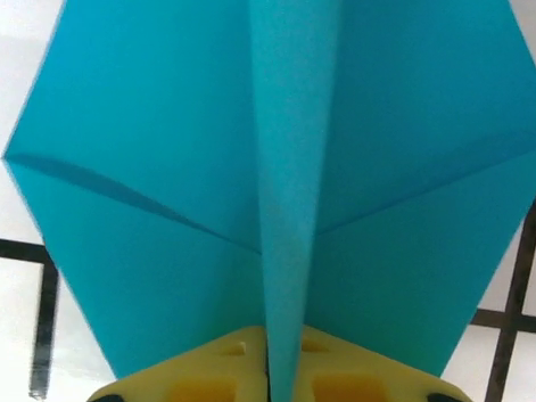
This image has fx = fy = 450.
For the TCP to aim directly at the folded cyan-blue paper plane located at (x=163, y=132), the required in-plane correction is 2.2 centimeters left and 4.1 centimeters up.
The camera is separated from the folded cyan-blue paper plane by 8.9 centimeters.
